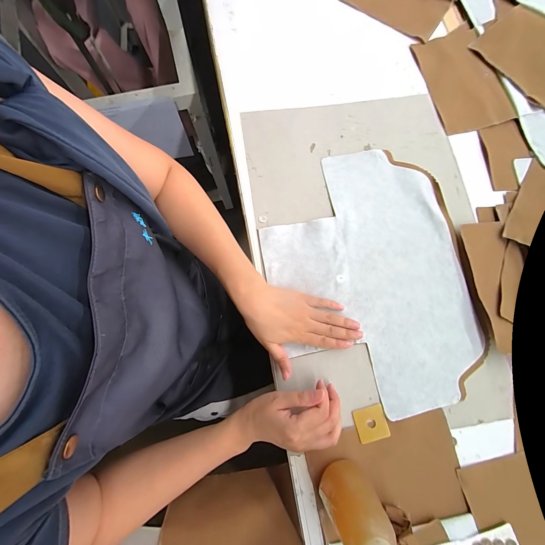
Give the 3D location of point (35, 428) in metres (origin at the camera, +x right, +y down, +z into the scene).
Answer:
(-0.160, 0.105, 0.172)

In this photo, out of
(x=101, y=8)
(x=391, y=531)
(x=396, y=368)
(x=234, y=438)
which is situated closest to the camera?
(x=391, y=531)

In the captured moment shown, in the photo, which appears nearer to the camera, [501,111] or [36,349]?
[36,349]

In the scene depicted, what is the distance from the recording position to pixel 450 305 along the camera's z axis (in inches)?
15.63

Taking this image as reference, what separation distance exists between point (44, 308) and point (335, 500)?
0.355 m

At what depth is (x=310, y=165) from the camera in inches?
17.43

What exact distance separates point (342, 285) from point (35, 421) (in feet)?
1.187

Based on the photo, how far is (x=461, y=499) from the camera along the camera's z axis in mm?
342

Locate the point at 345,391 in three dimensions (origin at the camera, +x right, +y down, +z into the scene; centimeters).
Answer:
(10.6, 17.3, 37.2)

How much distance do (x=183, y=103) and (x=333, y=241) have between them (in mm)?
510

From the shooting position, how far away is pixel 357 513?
269 millimetres

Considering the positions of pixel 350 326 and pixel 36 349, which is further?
pixel 350 326

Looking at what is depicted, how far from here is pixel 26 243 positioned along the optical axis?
6.92 inches

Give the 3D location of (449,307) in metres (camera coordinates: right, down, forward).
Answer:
(0.275, 0.054, 0.396)

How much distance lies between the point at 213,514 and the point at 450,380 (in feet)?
1.298

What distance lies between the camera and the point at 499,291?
39.8 cm

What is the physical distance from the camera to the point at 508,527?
1.073 ft

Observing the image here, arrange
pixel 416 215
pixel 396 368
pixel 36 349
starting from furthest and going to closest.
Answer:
pixel 416 215
pixel 396 368
pixel 36 349

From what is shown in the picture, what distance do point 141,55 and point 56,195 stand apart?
1.563m

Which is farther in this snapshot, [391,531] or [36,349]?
[391,531]

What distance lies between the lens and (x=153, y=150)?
33.8 centimetres

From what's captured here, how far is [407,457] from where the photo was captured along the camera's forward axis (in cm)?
35.0

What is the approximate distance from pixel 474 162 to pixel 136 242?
55.1 centimetres
